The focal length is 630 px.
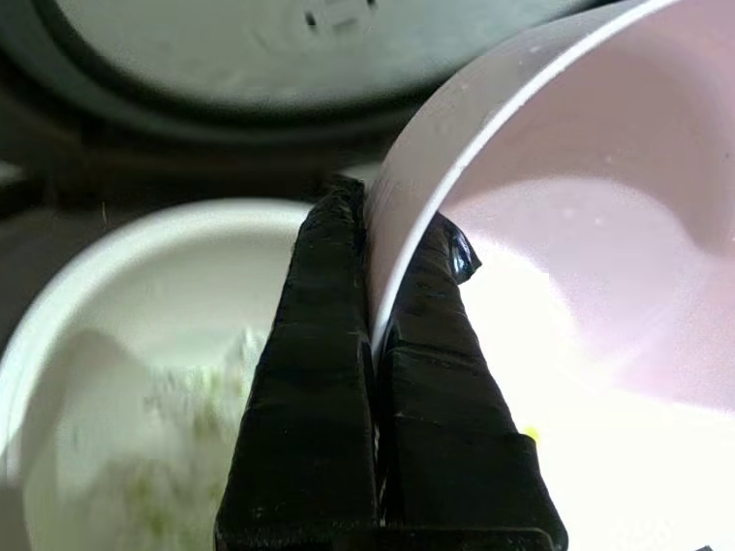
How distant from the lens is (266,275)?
0.298m

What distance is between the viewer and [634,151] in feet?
0.543

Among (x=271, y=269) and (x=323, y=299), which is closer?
(x=323, y=299)

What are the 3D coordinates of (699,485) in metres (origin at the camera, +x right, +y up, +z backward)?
(0.088, -0.056, -0.179)

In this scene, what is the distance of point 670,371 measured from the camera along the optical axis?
0.188 metres

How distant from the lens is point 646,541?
6.93 inches

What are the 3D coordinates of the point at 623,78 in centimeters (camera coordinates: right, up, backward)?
(5.8, 4.5, -15.0)

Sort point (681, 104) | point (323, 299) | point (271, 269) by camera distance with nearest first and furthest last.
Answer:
point (323, 299) < point (681, 104) < point (271, 269)

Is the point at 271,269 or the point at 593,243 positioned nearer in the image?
the point at 593,243

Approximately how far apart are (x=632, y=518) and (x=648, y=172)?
0.303ft

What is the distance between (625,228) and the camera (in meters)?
0.177

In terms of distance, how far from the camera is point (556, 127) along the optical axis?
0.518 feet

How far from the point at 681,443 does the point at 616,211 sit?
0.067 meters

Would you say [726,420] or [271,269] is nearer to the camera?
[726,420]

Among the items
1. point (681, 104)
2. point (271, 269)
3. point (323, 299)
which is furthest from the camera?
point (271, 269)

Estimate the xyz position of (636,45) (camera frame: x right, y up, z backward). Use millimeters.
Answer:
(58, 50, -141)

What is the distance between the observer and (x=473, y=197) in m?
0.169

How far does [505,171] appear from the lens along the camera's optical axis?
0.543ft

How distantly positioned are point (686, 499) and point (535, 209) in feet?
0.287

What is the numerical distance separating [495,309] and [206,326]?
155 millimetres

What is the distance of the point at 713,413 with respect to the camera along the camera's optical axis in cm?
18.3

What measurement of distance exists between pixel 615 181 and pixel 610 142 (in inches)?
0.47

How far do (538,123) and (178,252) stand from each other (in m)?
0.168
